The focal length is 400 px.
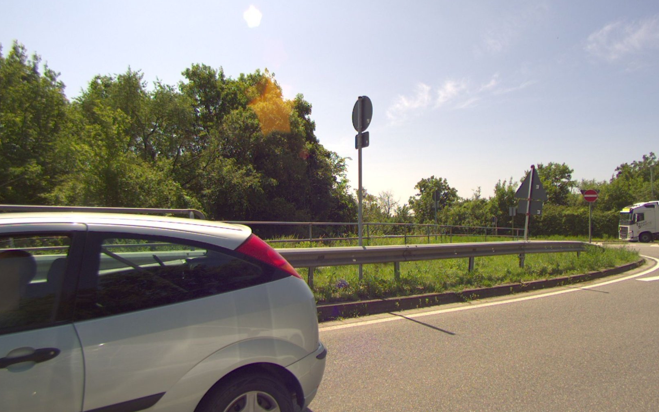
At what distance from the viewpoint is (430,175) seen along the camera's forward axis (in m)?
68.6

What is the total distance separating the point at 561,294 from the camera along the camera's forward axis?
7566 mm

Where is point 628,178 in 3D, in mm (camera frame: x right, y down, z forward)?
(35611, -3155, 48319)

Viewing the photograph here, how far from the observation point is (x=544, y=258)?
37.1ft

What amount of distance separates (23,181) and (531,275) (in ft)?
67.1

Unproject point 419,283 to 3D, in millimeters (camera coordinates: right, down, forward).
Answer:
(1658, 1376, 7389)

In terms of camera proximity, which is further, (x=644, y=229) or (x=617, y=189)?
(x=617, y=189)

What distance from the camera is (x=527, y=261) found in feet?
33.5

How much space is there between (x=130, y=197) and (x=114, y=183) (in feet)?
2.76

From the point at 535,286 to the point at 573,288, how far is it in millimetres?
731

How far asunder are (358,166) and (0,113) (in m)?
22.0

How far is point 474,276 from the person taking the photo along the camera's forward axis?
26.6 ft

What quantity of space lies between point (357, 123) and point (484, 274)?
4151 millimetres

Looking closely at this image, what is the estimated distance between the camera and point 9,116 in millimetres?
20363

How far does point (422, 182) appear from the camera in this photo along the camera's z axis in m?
67.2

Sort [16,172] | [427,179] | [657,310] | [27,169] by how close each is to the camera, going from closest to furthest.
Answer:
[657,310]
[16,172]
[27,169]
[427,179]

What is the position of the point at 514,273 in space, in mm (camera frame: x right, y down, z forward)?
(3930, 1391, 8568)

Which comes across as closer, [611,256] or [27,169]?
[611,256]

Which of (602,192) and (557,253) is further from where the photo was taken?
(602,192)

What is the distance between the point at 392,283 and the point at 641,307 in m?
4.06

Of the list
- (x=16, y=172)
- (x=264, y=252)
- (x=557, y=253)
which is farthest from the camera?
(x=16, y=172)

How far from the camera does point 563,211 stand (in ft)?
159

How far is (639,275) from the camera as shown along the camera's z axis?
10.2m
